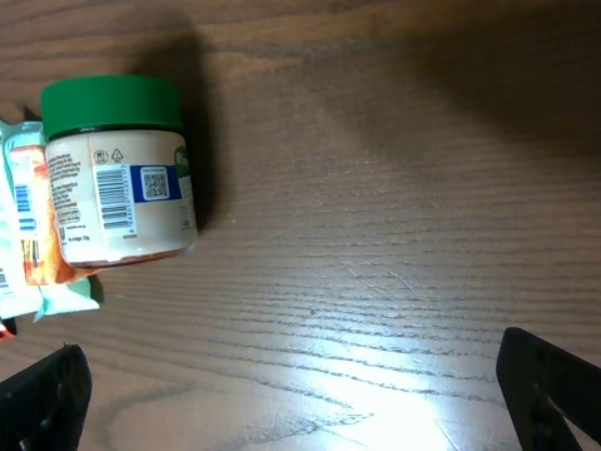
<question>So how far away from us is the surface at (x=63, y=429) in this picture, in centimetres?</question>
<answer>The surface at (x=63, y=429) sits about 8.3cm away.</answer>
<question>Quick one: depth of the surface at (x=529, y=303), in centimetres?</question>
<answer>Roughly 18.2cm from the viewpoint.</answer>
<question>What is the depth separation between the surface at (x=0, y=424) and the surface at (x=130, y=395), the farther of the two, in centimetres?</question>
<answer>Depth difference is 20.0cm.</answer>
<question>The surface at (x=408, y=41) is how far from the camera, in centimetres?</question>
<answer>18.6cm from the camera.</answer>
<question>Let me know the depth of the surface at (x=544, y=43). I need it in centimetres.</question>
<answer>17.0cm from the camera.</answer>
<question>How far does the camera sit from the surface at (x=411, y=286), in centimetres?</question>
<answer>The surface at (x=411, y=286) sits about 19.8cm away.</answer>
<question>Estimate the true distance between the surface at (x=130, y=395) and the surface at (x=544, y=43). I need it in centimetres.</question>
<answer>Approximately 30.0cm.</answer>
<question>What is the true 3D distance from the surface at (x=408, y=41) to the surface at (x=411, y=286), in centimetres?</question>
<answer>It's about 11.3cm.</answer>
